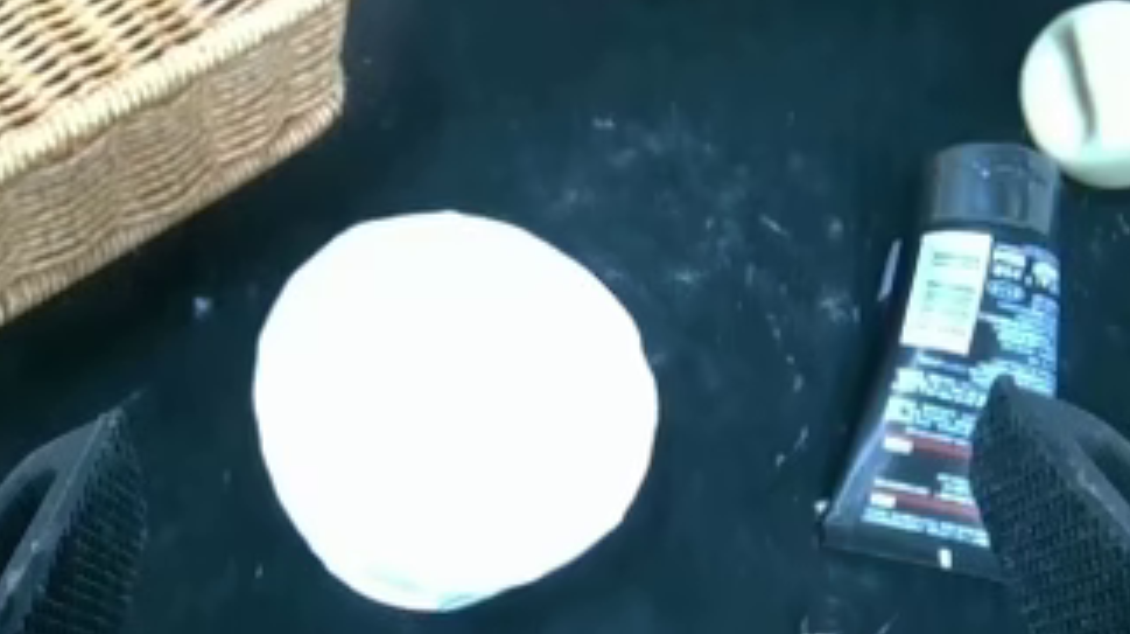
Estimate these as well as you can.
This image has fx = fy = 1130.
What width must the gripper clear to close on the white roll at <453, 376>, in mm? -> 104
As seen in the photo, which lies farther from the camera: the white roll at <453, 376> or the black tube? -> black tube
